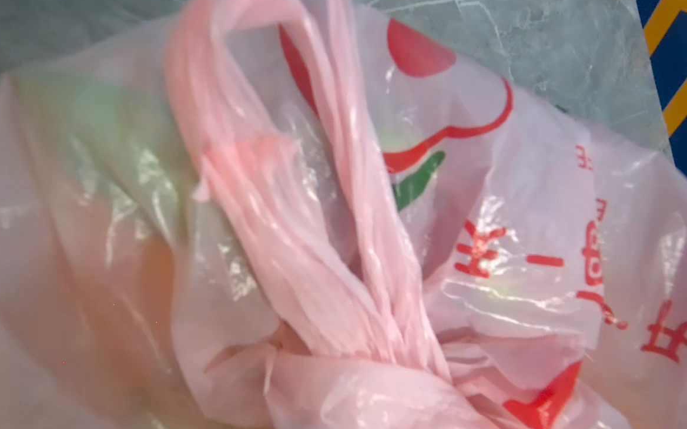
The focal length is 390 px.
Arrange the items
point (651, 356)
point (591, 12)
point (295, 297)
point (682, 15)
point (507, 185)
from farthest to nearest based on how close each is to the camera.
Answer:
point (682, 15) > point (591, 12) > point (651, 356) > point (507, 185) > point (295, 297)

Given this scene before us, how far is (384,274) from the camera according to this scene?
94mm

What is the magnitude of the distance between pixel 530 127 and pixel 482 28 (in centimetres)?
18.3

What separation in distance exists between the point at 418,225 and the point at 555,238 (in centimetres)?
4.1

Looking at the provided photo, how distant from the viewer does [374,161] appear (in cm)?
9.1

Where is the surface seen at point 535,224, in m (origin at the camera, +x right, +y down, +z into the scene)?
(0.051, 0.003, 0.112)

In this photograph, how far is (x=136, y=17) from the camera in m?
0.157

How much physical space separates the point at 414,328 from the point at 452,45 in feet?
0.671

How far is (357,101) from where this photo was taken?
88mm

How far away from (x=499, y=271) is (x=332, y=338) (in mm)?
48

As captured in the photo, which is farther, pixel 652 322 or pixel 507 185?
pixel 652 322

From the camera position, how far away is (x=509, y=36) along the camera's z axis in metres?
0.284

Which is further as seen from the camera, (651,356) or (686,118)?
(686,118)

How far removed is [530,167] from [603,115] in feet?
0.925

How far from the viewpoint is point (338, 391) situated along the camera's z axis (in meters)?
0.085

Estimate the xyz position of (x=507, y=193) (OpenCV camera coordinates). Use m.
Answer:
(0.042, -0.005, 0.108)

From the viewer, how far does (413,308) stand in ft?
0.317

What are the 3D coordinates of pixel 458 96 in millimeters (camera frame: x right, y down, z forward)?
(29, -28, 105)

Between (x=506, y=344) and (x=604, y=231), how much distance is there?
51 millimetres

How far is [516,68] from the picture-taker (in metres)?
0.285

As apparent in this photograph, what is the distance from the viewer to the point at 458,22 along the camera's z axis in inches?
10.16

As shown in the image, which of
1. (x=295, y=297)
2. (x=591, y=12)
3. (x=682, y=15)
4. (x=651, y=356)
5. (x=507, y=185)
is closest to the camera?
(x=295, y=297)

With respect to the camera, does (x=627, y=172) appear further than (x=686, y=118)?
No
